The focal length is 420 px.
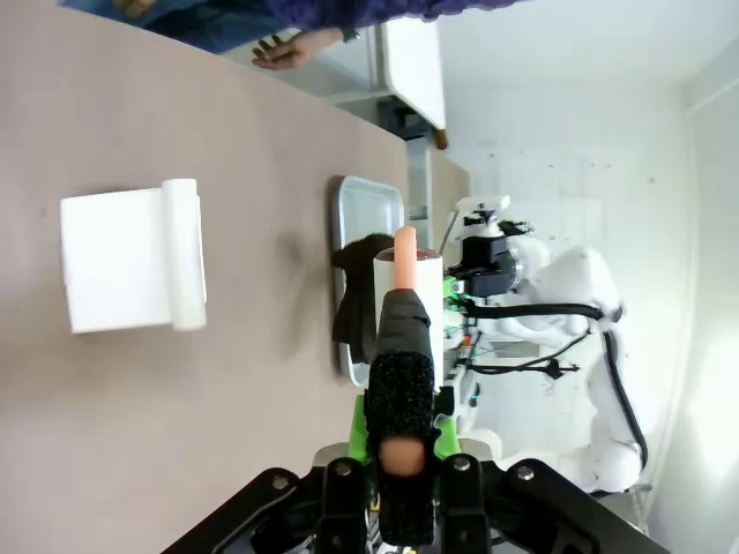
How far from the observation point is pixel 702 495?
210.4 cm

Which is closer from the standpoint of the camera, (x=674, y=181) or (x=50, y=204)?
(x=50, y=204)

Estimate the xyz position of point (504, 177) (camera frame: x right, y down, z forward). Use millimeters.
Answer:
(1211, -955, 3567)

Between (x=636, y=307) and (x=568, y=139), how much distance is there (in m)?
1.597

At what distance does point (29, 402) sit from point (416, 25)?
4.447 ft

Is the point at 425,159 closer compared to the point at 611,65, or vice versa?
the point at 425,159

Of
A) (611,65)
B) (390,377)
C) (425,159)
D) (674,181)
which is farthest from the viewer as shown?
(674,181)

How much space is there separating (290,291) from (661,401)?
4005mm

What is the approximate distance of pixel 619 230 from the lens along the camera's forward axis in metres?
3.162

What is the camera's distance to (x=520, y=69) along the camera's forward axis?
311.1 centimetres

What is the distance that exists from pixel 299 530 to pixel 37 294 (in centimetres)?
26.9

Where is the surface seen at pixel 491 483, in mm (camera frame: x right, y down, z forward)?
(32, 52, 99)

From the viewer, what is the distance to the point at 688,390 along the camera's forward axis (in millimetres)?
2807

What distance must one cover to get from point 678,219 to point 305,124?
360.0 centimetres

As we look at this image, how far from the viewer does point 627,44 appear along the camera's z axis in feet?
7.409

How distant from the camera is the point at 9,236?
0.212 m

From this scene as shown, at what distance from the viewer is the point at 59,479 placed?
238mm

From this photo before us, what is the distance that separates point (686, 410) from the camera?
2782 millimetres

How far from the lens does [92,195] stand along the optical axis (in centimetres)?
25.9

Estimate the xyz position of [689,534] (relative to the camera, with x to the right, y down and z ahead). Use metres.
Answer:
(2.469, 1.940, 2.099)

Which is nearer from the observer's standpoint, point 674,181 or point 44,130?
point 44,130

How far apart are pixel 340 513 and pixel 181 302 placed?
0.771ft

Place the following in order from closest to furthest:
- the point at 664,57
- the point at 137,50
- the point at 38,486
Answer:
1. the point at 38,486
2. the point at 137,50
3. the point at 664,57
